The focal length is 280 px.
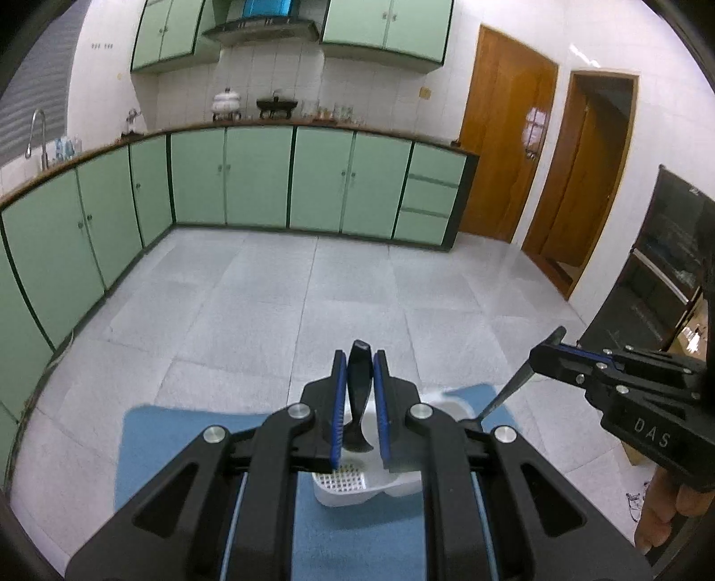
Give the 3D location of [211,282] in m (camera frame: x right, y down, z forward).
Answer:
(-0.782, -0.054, 1.309)

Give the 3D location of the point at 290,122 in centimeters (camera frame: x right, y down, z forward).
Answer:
(-41.9, -104.6, 141.3)

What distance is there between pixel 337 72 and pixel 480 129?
4.152 feet

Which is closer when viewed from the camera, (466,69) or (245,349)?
(245,349)

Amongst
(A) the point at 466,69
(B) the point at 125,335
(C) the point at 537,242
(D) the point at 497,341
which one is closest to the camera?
(B) the point at 125,335

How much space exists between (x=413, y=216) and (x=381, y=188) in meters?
0.301

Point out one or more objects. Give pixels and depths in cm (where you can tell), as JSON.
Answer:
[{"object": "black cabinet", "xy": [661, 267]}, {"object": "black spoon", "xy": [357, 397], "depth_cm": 12.1}, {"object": "blue mat", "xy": [160, 440], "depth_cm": 24.5}, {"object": "grey tiled floor", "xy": [312, 294], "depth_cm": 136.5}, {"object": "white utensil holder", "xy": [357, 484]}]

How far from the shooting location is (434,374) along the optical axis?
1063 millimetres

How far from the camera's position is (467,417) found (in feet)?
0.752

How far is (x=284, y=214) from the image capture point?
1784 millimetres

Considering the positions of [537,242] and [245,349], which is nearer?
[245,349]

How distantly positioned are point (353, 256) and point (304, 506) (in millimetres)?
1580

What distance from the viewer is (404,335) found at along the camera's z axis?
1.229m

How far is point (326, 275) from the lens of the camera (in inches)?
59.65

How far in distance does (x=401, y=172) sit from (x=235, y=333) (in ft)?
4.433

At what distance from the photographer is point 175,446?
0.809 feet

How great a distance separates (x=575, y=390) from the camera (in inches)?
40.35

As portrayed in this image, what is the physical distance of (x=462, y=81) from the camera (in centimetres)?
162.8
